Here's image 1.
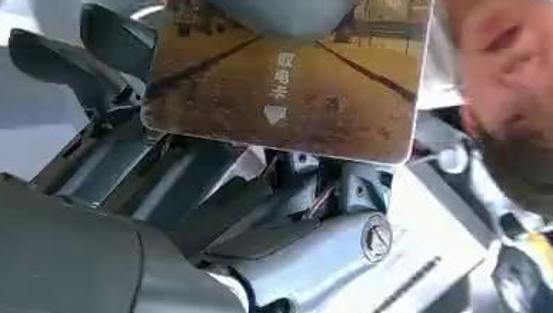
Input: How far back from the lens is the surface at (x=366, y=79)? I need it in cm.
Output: 11.5
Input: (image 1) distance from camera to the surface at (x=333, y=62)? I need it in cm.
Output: 11.6
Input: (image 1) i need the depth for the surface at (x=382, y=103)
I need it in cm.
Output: 11.4
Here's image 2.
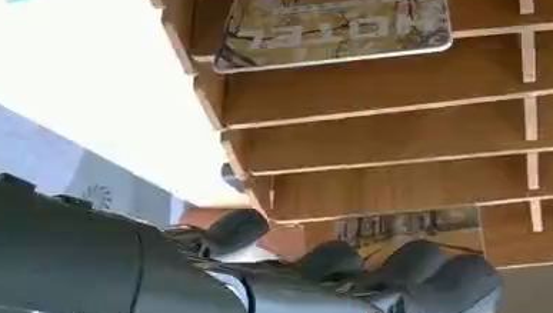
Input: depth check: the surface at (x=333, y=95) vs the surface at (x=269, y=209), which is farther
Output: surface at (x=269, y=209)
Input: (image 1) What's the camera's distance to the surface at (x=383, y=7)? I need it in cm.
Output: 11.4
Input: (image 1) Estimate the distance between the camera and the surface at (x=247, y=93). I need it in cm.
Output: 11.9
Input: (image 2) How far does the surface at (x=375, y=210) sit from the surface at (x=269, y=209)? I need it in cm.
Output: 4.1
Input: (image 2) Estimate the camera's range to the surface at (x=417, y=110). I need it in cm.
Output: 21.2
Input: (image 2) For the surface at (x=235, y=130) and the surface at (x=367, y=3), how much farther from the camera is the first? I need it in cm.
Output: 7.3
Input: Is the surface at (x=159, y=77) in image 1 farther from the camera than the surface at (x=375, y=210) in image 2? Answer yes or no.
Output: No.
